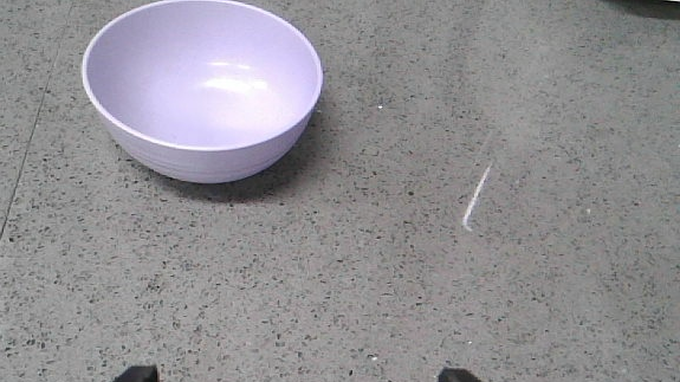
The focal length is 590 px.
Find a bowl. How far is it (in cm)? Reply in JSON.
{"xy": [204, 88], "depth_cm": 38.7}
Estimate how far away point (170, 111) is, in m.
0.377
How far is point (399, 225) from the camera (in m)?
0.359
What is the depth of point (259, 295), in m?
0.320
